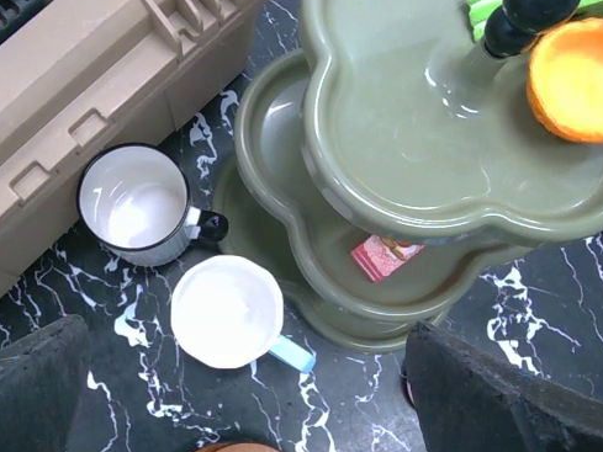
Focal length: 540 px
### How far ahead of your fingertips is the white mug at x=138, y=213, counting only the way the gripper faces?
243 millimetres

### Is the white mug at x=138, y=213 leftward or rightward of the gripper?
Left

